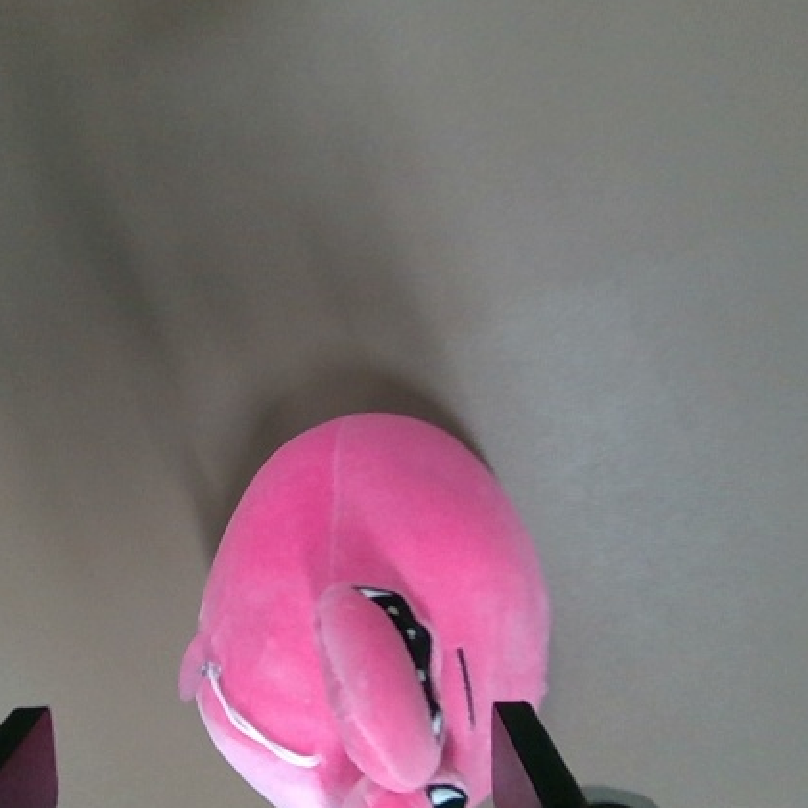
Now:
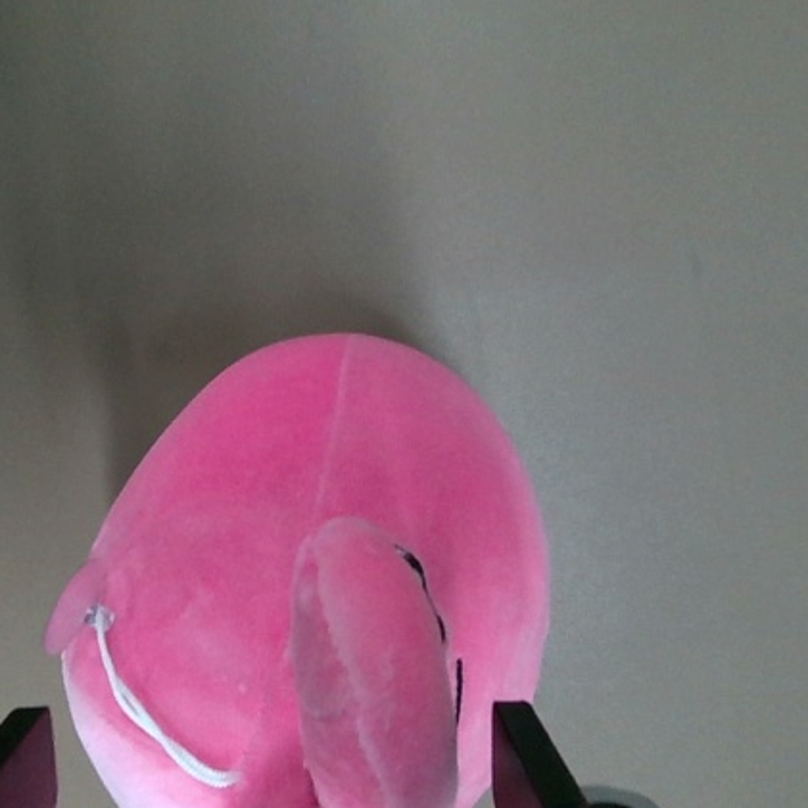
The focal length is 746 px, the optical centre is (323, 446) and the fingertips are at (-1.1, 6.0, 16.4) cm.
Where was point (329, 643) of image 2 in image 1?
[331, 670]
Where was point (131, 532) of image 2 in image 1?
[219, 607]
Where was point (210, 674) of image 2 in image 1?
[286, 695]
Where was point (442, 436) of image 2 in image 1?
[417, 494]
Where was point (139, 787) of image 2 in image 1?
[262, 776]
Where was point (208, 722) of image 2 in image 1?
[292, 726]
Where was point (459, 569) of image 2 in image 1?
[444, 586]
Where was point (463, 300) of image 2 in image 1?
[474, 346]
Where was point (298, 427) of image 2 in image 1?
[311, 511]
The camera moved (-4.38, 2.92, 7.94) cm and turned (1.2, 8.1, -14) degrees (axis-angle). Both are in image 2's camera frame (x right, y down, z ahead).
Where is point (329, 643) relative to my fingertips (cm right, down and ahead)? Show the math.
Match in image 1: (331, 670)
Lens distortion: small
Corrected for the turn = (331, 670) rotated by (-1.2, -8.1, 14) degrees = (168, 672)
Shift in x = 168 - 329 = -161 px
Pixels from centre = 168 - 323 = -155 px
Depth = (focal length * move right - pixels from centre * move ahead) / shift = (746 * (-4.38) - (-155) * 7.94) / (-161) = (-3267.48 - (-1230.7)) / (-161) = -2036.78 / (-161) = 12.7 cm
Right of the camera = (x - centre x) * depth / focal length = (329 - 323) * 12.7 / 746 = 0.1 cm
Down from the camera = (y - centre y) * depth / focal length = (643 - 446) * 12.7 / 746 = 3.4 cm
Offset = (right, down, depth) - fingertips = (0.1, 3.4, 12.7) - (-1.1, 6.0, 16.4) = (1.2, -2.6, -3.7) cm
Between the fingers? no
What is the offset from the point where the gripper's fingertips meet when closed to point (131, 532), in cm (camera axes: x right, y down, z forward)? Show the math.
Match in image 1: (219, 607)
Lens distortion: small
Corrected for the turn = (219, 607) rotated by (-1.2, -8.1, 14) degrees = (69, 585)
Shift in x = 69 - 131 = -62 px
Pixels from centre = 69 - 323 = -254 px
Depth = (focal length * move right - pixels from centre * move ahead) / shift = (746 * (-4.38) - (-254) * 7.94) / (-62) = (-3267.48 - (-2016.76)) / (-62) = -1250.72 / (-62) = 20.2 cm
Right of the camera = (x - centre x) * depth / focal length = (131 - 323) * 20.2 / 746 = -5.2 cm
Down from the camera = (y - centre y) * depth / focal length = (532 - 446) * 20.2 / 746 = 2.3 cm
Offset = (right, down, depth) - fingertips = (-5.2, 2.3, 20.2) - (-1.1, 6.0, 16.4) = (-4.1, -3.7, 3.8) cm
Between the fingers? no
